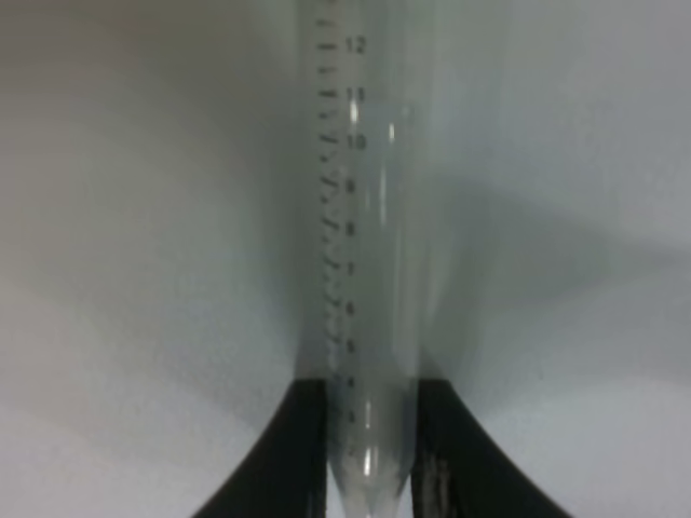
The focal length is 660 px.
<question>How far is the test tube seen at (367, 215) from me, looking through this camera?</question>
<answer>11.3 centimeters</answer>
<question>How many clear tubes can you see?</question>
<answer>There is one clear tube.</answer>
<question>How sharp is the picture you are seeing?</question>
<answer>Soft and somewhat blurry.</answer>
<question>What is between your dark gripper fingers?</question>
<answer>The lower end of a clear tube with numbered markings is between them.</answer>
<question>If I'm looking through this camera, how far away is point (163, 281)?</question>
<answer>11.7 centimeters</answer>
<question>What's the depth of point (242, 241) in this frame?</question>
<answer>11.5 centimeters</answer>
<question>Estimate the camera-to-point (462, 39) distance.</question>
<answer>10.4 centimeters</answer>
